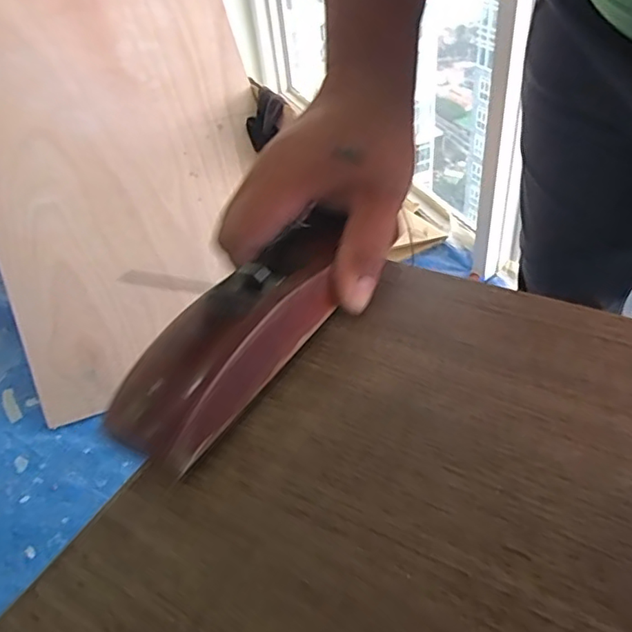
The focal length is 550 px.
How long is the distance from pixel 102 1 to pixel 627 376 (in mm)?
1253

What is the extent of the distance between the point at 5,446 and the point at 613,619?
45.11 inches

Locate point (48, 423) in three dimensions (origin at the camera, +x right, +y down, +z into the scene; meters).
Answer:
(-0.526, 0.213, 1.085)

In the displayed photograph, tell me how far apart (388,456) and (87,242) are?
3.393ft

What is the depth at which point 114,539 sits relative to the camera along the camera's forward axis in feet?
0.68

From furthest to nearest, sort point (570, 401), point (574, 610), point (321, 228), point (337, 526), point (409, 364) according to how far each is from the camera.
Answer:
point (321, 228) → point (409, 364) → point (570, 401) → point (337, 526) → point (574, 610)

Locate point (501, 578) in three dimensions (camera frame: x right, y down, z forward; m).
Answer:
(0.061, 0.086, 0.182)

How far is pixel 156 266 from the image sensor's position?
1110 mm

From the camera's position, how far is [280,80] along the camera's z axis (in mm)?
2178

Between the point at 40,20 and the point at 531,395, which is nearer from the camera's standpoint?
the point at 531,395

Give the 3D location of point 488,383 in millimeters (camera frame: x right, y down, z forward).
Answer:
(77, 30, 245)

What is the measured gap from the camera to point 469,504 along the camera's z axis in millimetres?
203

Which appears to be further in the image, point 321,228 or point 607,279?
point 607,279

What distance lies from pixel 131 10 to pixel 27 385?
81.6 cm

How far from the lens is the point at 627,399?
0.23 meters

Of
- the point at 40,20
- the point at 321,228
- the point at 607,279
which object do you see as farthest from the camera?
the point at 40,20

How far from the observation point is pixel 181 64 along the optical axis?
1.16 m

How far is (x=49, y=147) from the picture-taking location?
3.623ft

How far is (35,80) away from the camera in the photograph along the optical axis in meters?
1.11

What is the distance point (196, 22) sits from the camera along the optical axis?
1.17 m

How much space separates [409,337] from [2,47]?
1.18 m

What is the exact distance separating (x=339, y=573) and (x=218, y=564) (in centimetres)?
4.3
